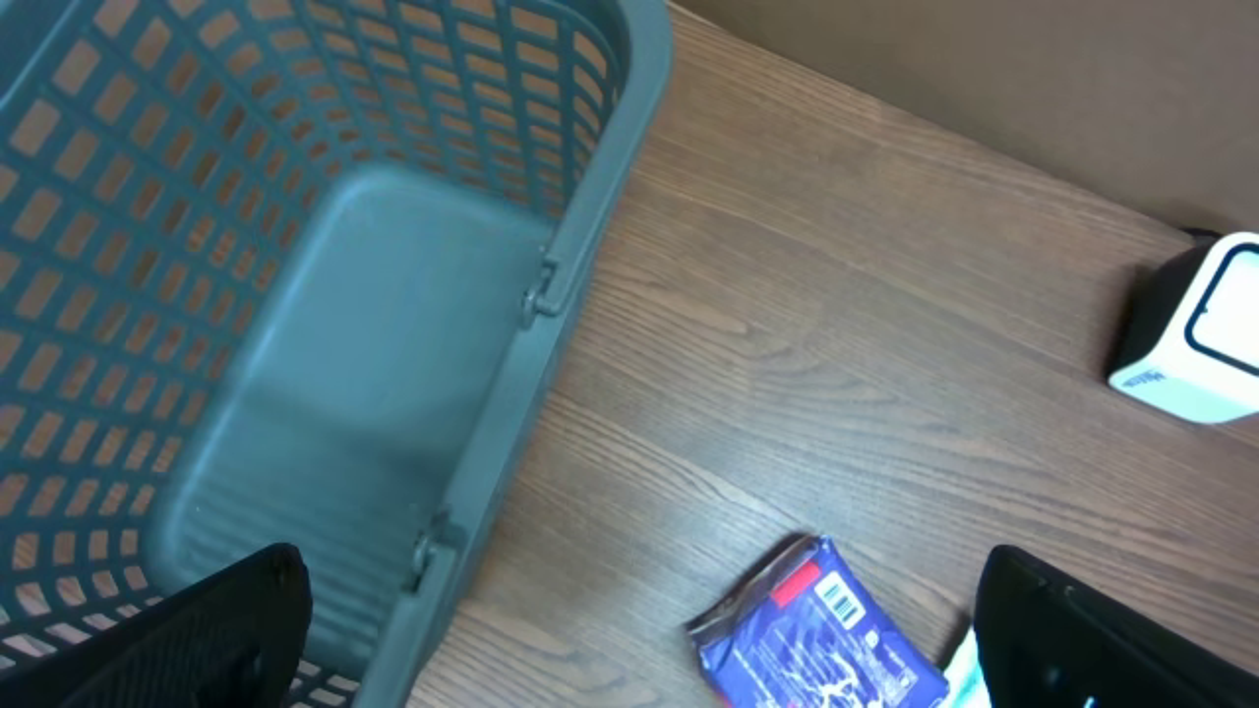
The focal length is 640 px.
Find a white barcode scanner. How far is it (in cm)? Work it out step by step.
Location: (1187, 362)
Edges: (1184, 254), (1184, 417)
Size in pixels = 417 - 254 = 163 px
True size ≈ 12.9 cm
Distance = focal length × true size / size in pixels = 640 × 12.9 / 163 = 50.7 cm
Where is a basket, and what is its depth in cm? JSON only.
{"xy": [311, 177], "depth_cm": 50.0}
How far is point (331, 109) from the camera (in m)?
0.46
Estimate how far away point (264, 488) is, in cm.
47.9
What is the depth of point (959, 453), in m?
0.51
